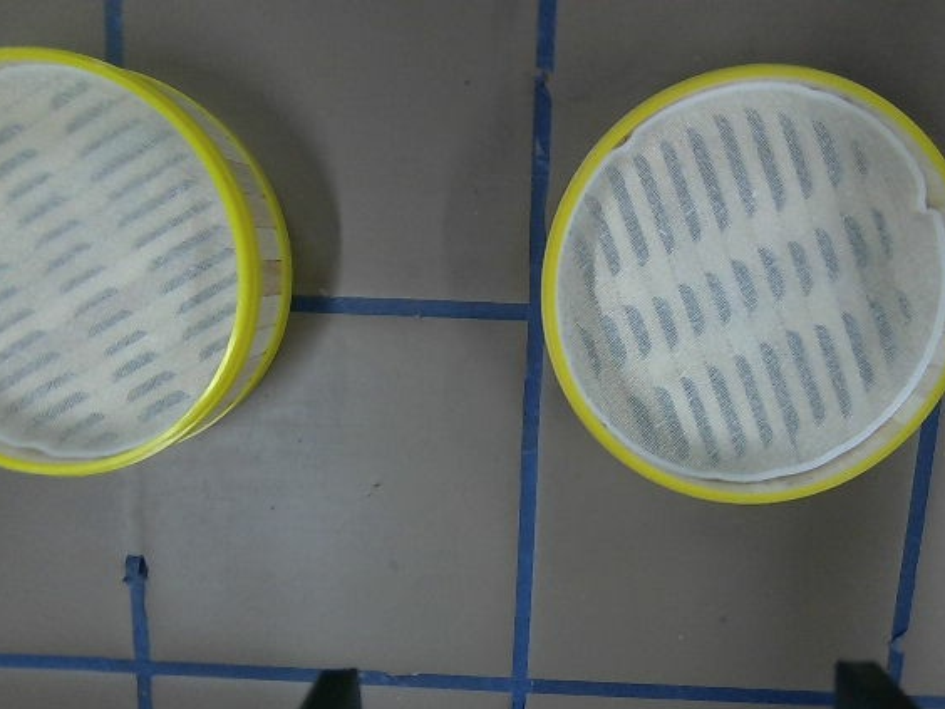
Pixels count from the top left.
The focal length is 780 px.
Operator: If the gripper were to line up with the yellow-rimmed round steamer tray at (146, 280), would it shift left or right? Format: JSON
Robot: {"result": "left"}
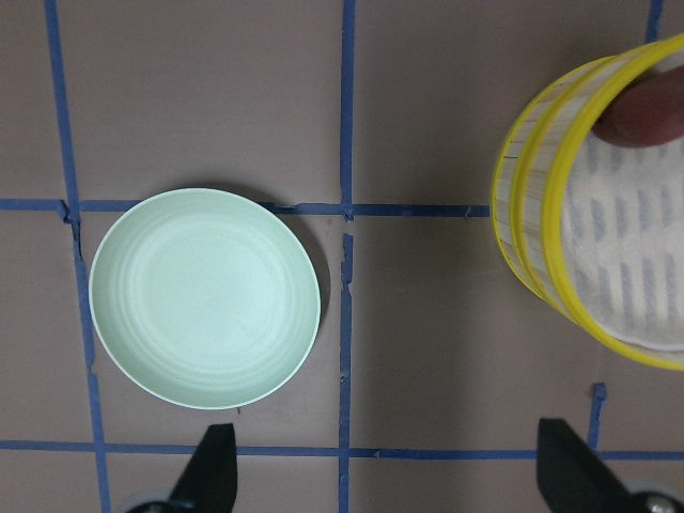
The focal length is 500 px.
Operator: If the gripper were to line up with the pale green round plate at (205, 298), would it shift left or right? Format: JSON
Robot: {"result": "left"}
